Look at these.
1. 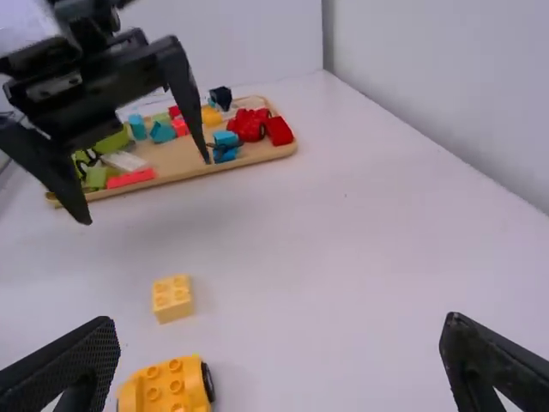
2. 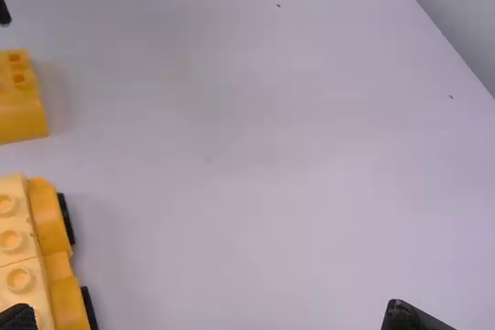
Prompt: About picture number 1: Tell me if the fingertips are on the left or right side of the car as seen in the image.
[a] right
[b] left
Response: a

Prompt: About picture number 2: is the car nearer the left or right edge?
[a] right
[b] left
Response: b

